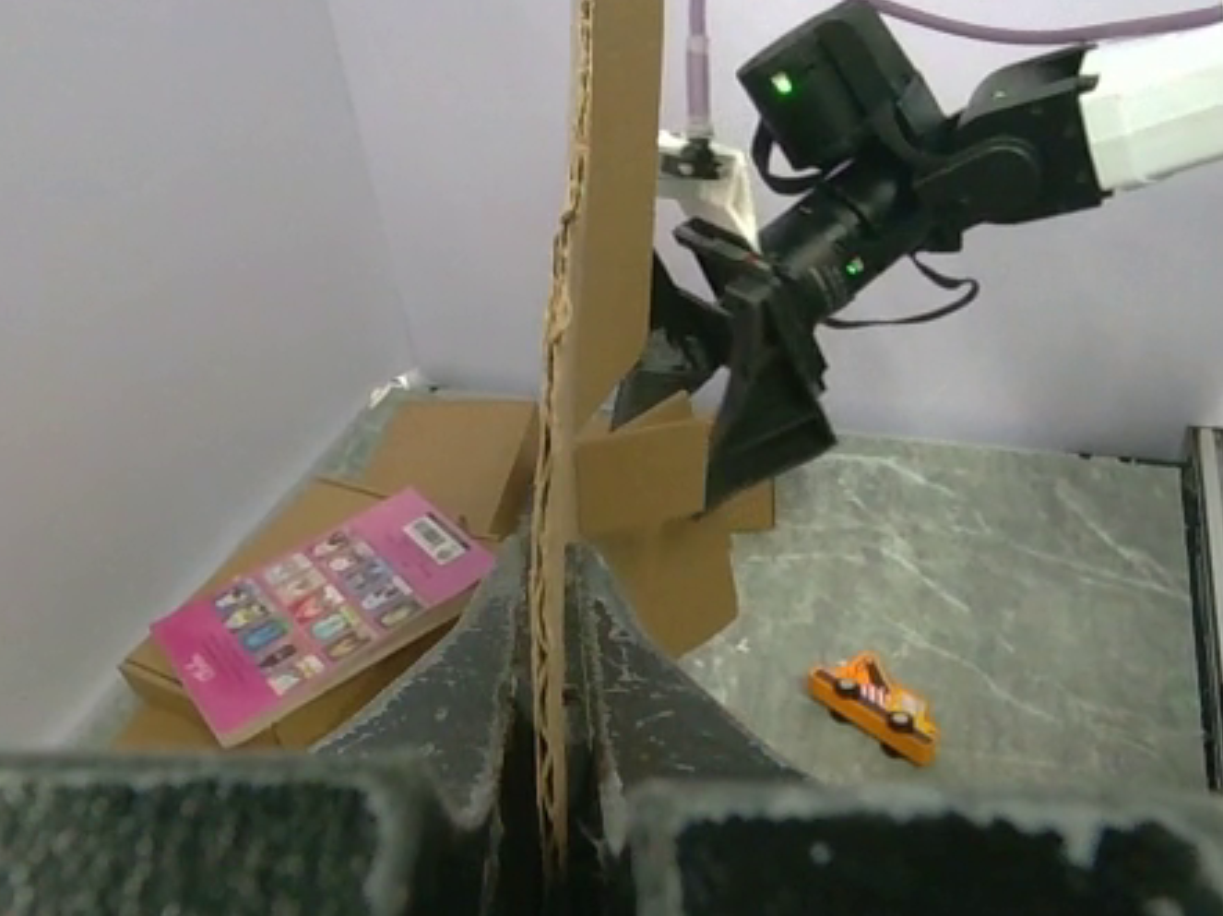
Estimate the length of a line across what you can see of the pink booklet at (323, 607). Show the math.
True size ≈ 19.5 cm
Edge pixels: (185, 689), (457, 529)
Size in pixels = √((457 − 185)² + (689 − 529)²) = 316 px
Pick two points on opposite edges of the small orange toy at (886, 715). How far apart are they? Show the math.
True size ≈ 8.2 cm
Edge pixels: (831, 666), (932, 756)
Size in pixels = √((932 − 831)² + (756 − 666)²) = 135 px
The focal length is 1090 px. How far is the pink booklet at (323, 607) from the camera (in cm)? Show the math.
Depth = focal length × true size ÷ size in pixels = 1090 × 19.5 ÷ 316 = 67.3 cm
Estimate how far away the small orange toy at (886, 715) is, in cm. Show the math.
Depth = focal length × true size ÷ size in pixels = 1090 × 8.2 ÷ 135 = 66.2 cm
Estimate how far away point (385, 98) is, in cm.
96.1
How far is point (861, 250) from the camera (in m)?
0.537
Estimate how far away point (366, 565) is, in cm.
70.8
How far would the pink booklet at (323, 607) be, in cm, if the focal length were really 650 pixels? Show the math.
Depth = focal length × true size ÷ size in pixels = 650 × 19.5 ÷ 316 = 40.1 cm
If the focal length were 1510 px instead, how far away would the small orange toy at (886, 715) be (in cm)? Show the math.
Depth = focal length × true size ÷ size in pixels = 1510 × 8.2 ÷ 135 = 91.7 cm
